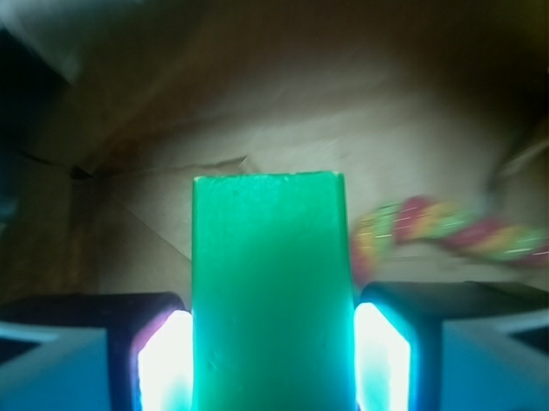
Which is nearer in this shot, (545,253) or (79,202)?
(545,253)

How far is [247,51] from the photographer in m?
0.119

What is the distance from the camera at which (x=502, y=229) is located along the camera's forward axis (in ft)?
0.384

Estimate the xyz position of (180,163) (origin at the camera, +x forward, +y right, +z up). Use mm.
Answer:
(141, -47, 21)

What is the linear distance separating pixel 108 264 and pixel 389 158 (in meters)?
0.147

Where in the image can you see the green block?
(270,293)

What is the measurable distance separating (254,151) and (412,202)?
0.075 meters

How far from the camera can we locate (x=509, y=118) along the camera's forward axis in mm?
132

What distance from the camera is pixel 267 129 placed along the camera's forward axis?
13.9 cm

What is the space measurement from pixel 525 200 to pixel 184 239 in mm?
161

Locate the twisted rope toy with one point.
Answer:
[448, 233]

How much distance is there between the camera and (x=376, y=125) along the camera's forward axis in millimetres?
136

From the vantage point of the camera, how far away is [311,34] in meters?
0.117

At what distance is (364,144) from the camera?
0.136 m

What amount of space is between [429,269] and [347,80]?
0.309 ft

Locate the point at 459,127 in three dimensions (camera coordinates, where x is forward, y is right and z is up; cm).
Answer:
(13.3, 8.7, 3.7)

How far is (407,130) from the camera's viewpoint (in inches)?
5.31
